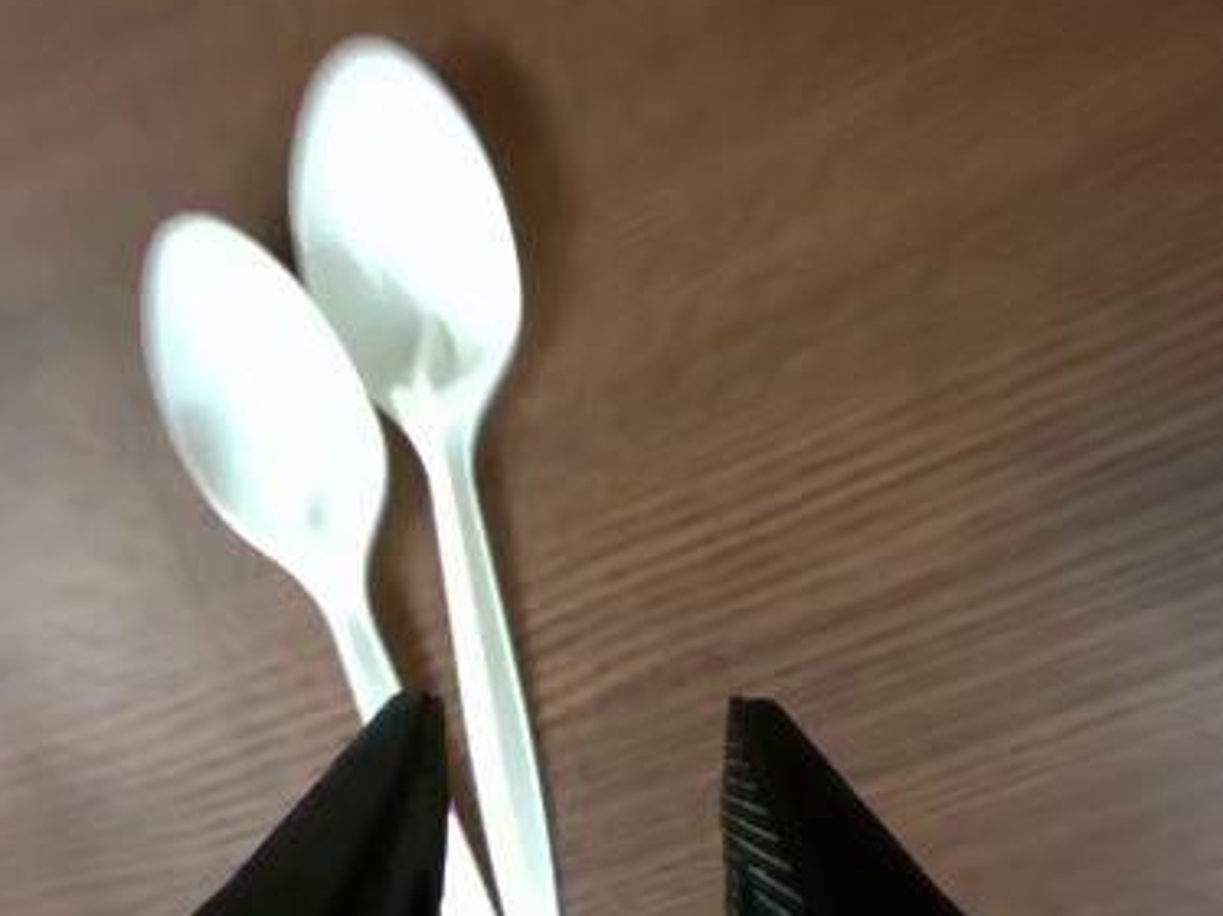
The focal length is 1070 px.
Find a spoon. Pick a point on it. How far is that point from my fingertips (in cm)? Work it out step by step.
Where the fingertips would meet: at (580, 745), depth: about 9.5 cm
Spoon: at (259, 397), depth: about 18.7 cm
Ahead = object depth - fingertip depth = 18.7 - 9.5 = 9.2 cm
Right of the fingertips: about -5.7 cm
Down from the fingertips: about -2.7 cm
Distance = sqrt(ahead^2 + right^2 + down^2) = sqrt(9.2^2 + (-5.7)^2 + (-2.7)^2) = 11.2 cm
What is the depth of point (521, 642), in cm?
19.0
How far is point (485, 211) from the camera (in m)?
0.179
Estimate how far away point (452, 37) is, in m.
0.187
